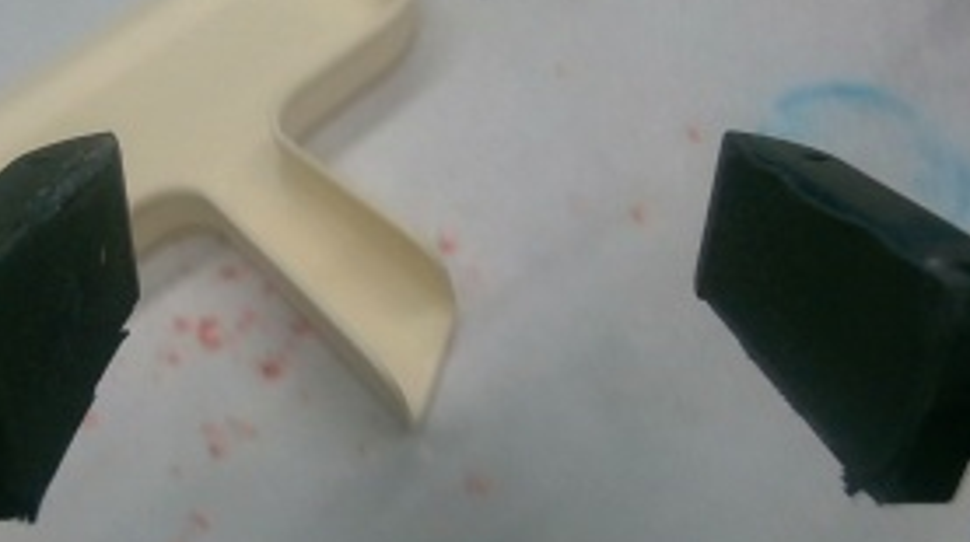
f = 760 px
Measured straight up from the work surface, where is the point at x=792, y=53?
about 0 mm
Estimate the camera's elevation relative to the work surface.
about 150 mm
